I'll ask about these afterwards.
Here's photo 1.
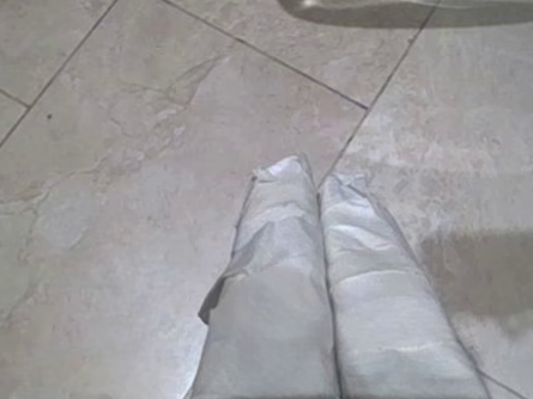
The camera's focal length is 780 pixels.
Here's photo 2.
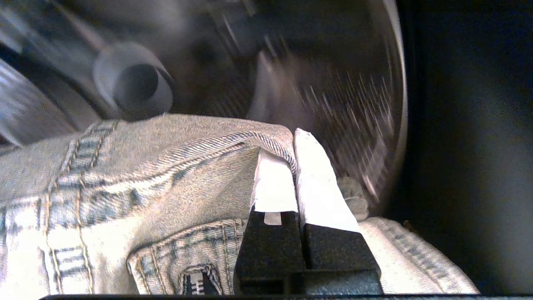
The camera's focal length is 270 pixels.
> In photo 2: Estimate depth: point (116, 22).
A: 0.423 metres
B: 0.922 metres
A: 0.423 metres
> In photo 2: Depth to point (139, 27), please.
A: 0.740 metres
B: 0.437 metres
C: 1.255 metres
B: 0.437 metres
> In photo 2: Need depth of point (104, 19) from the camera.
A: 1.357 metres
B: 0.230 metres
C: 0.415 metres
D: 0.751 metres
C: 0.415 metres
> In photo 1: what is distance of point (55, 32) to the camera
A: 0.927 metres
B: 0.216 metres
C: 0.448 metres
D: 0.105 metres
A: 0.927 metres
